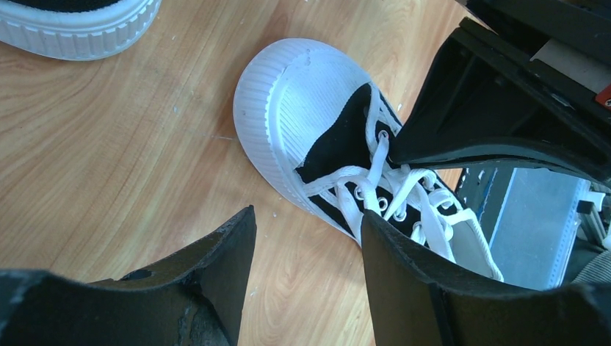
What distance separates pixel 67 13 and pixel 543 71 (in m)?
0.163

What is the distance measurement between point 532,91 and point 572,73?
0.012m

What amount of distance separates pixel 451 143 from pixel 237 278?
117mm

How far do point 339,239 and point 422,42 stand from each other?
0.188m

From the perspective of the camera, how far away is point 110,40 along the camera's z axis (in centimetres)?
12.1

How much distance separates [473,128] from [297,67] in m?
0.090

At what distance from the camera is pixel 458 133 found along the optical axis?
0.151 metres

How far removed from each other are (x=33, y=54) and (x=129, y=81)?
3.5 cm

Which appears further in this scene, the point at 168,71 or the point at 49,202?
the point at 168,71

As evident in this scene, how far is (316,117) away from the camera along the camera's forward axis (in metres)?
0.172

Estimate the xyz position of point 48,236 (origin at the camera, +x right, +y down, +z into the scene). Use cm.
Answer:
(-11.4, 2.8, 14.2)

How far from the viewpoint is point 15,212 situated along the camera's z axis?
13.4 cm

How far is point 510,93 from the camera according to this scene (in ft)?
0.430

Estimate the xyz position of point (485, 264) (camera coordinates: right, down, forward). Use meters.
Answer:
(0.141, 0.071, 0.243)

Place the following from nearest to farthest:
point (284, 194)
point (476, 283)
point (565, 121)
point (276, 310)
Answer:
1. point (476, 283)
2. point (565, 121)
3. point (284, 194)
4. point (276, 310)

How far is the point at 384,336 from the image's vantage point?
0.099 metres

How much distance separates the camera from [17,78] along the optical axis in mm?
129

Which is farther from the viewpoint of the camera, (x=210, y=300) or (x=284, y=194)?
(x=284, y=194)

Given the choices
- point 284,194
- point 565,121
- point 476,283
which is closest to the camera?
point 476,283

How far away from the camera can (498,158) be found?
6.12 inches

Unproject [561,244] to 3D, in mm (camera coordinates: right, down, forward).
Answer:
(544, 152, 655)

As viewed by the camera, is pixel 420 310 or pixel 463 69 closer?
pixel 420 310

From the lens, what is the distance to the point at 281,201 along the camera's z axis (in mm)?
215
